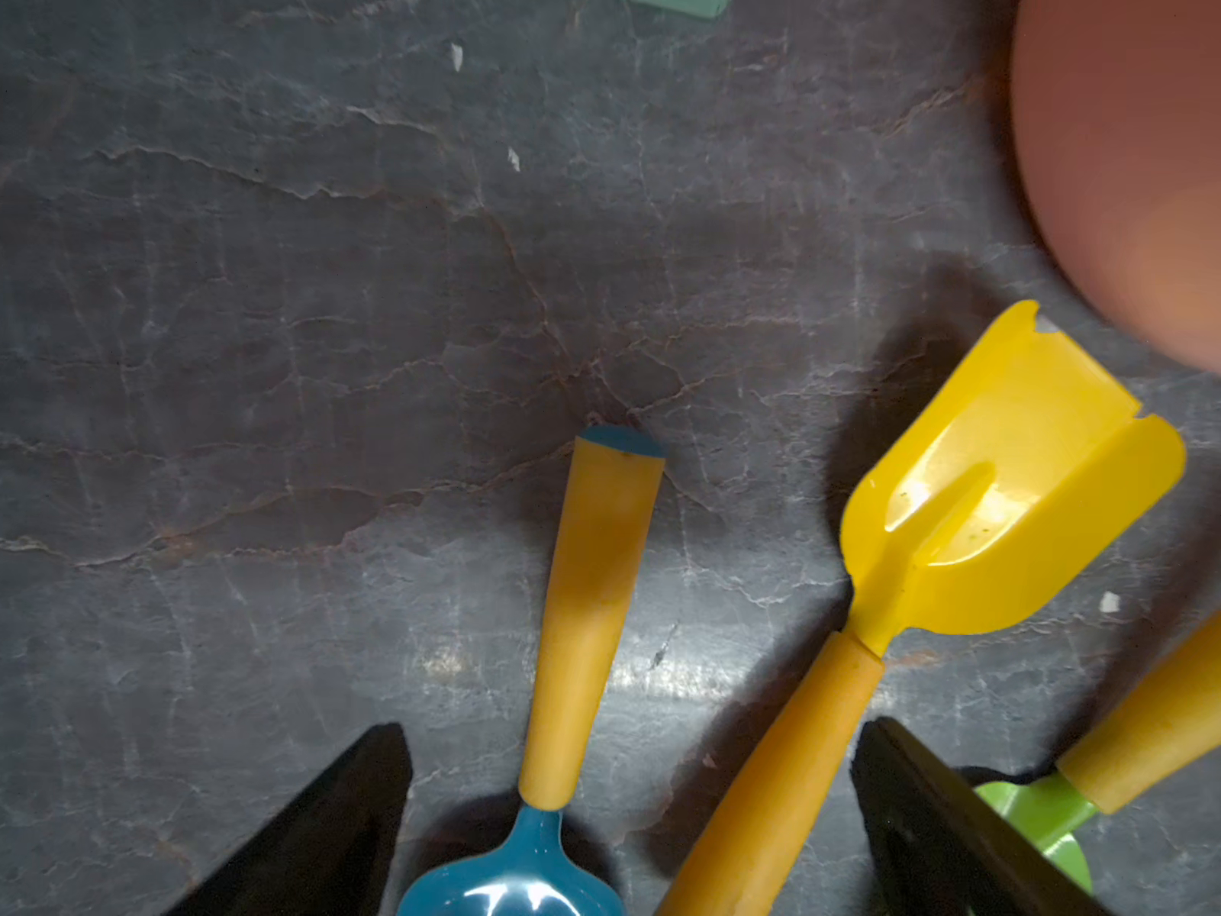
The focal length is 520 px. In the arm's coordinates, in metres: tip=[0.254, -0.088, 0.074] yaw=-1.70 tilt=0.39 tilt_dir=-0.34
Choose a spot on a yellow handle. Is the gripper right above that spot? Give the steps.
Yellow handle: at (742, 856)
Going straight down, the gripper lands at: (617, 633)
Offset right in the picture ≈ 0.034 m
Offset up in the picture ≈ -0.060 m
Picture right, in the arm's axes = (cos(yaw), sin(yaw)) = (cos(-1.70), sin(-1.70)) = (-0.129, -0.992)
Picture up, in the arm's axes = (-sin(yaw), cos(yaw)) = (0.992, -0.129)
Move = offset right × picture right + offset up × picture up = 0.034 × (-0.129, -0.992) + (-0.060) × (0.992, -0.129) = (-0.064, -0.026) m
Goal = tip + move = (0.254, -0.088) + (-0.064, -0.026) = (0.190, -0.114) m
Distance to move = √((-0.064)² + (-0.026)²) = 0.069 m
Lined up (within 0.02 m)? 0.069 ≥ 0.02, so no
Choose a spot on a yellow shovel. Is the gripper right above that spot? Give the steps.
Yellow shovel: at (1027, 466)
Going straight down, the gripper lands at: (617, 633)
Offset right in the picture ≈ 0.124 m
Offset up in the picture ≈ 0.041 m
Picture right, in the arm's axes = (cos(yaw), sin(yaw)) = (cos(-1.70), sin(-1.70)) = (-0.129, -0.992)
Picture up, in the arm's axes = (-sin(yaw), cos(yaw)) = (0.992, -0.129)
Move = offset right × picture right + offset up × picture up = 0.124 × (-0.129, -0.992) + 0.041 × (0.992, -0.129) = (0.025, -0.128) m
Goal = tip + move = (0.254, -0.088) + (0.025, -0.128) = (0.279, -0.216) m
Distance to move = √(0.025² + (-0.128)²) = 0.130 m
Lined up (within 0.02 m)? 0.130 ≥ 0.02, so no
